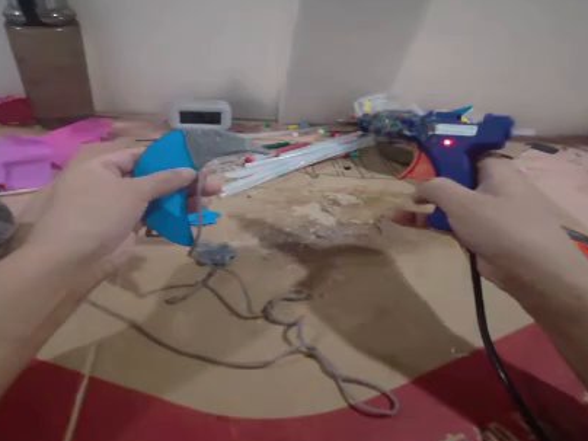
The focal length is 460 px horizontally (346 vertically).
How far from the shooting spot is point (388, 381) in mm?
299

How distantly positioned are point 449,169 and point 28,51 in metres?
0.51

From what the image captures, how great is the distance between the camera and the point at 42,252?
0.23 m

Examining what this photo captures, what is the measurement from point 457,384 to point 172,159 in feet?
0.86

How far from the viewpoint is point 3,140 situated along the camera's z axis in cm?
47.8

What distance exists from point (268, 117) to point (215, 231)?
341mm

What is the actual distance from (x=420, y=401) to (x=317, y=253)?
6.33 inches

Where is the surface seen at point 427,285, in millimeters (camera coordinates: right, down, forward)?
(103, 67, 389)

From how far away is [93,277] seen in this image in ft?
0.84

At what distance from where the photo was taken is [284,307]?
339 mm

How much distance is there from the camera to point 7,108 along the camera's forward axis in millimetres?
579

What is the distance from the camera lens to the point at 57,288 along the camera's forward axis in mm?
236

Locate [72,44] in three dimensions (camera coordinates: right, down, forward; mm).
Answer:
(-270, -284, 511)

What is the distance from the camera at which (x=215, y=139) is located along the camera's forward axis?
0.32 m

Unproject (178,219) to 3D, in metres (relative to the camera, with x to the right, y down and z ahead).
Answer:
(-0.081, -0.002, 0.309)

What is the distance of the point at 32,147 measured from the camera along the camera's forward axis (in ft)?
1.56
